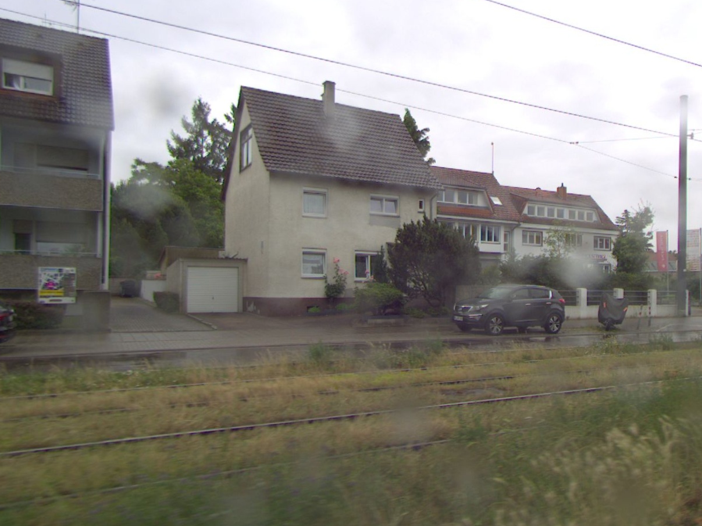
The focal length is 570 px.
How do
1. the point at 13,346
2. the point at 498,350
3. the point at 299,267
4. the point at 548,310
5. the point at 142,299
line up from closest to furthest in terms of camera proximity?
the point at 498,350, the point at 13,346, the point at 548,310, the point at 299,267, the point at 142,299

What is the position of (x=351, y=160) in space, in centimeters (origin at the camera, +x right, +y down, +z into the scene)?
(5, -472, 2768)

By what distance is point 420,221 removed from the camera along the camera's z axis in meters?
23.4

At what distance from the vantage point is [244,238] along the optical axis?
28.6m

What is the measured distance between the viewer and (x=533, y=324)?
21243 millimetres

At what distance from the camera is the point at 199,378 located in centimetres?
951

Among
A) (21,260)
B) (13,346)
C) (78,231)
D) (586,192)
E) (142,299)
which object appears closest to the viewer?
(13,346)

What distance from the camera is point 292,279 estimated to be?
1008 inches

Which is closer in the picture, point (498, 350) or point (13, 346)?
point (498, 350)

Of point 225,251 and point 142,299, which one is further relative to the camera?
point 142,299

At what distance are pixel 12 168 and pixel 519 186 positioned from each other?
165 feet

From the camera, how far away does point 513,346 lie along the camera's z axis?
12.7m

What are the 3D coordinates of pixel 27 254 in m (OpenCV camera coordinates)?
(-11.05, -0.27, 21.08)

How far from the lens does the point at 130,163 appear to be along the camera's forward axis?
67795mm

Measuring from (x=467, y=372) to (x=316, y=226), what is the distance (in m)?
17.0

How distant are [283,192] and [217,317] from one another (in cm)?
607

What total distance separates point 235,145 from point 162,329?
1505cm

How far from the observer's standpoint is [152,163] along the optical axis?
65.6 meters

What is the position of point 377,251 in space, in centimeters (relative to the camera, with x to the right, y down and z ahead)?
(121, -50, 2568)

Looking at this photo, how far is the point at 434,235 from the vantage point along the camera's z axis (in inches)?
851

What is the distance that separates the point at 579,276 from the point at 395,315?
34.9 ft

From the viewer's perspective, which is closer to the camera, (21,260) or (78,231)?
(21,260)

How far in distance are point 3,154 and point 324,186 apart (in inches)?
473
